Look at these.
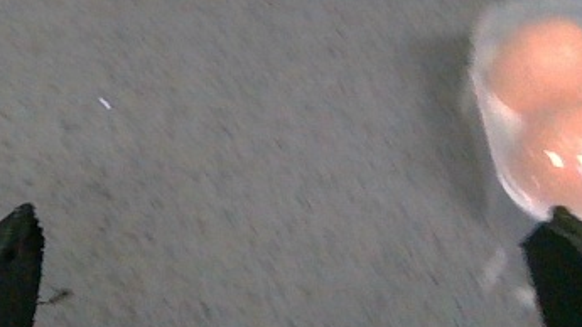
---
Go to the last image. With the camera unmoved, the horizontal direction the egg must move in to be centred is left.
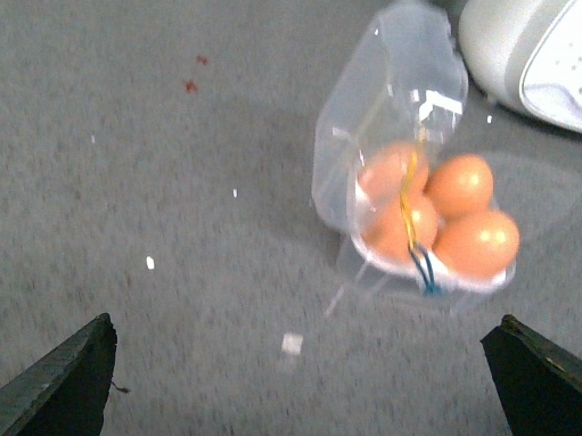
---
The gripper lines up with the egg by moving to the right.
